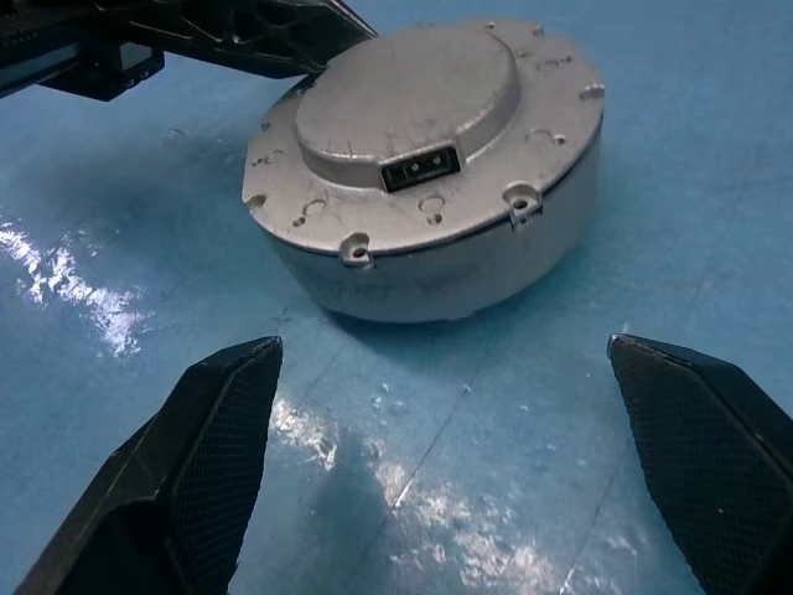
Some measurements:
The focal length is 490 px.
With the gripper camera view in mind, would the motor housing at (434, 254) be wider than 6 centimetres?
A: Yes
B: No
A: Yes
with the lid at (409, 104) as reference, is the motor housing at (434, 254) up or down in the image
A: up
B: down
B: down
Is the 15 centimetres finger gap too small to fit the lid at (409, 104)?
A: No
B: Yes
A: No
